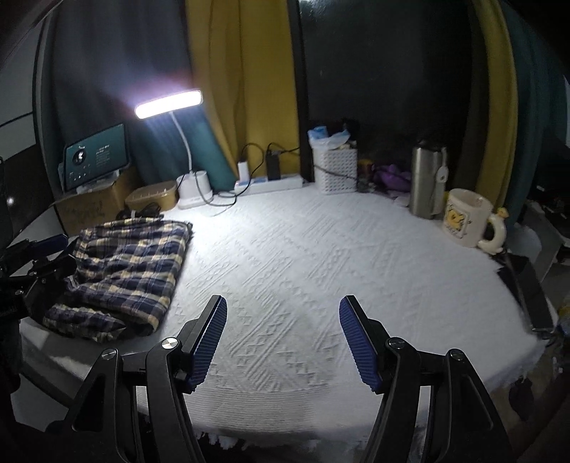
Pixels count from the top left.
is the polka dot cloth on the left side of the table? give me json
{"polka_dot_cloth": false, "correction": "the cloth on the left side of the table is checked, not polka dot"}
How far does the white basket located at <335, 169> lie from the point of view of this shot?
Measured from the camera, the white basket located at <335, 169> is 502 millimetres away.
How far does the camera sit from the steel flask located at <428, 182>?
The estimated depth of the steel flask located at <428, 182> from the camera is 348 millimetres.
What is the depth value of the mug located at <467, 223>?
The mug located at <467, 223> has a depth from the camera of 281 millimetres.
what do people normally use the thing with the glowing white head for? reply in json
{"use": "lighting up a desk or work area"}
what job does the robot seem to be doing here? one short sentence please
it looks like it's handling or folding the checked cloth on the table.
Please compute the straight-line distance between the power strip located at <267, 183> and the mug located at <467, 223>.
In the real scene, the power strip located at <267, 183> and the mug located at <467, 223> are separated by 489 millimetres, point to point.
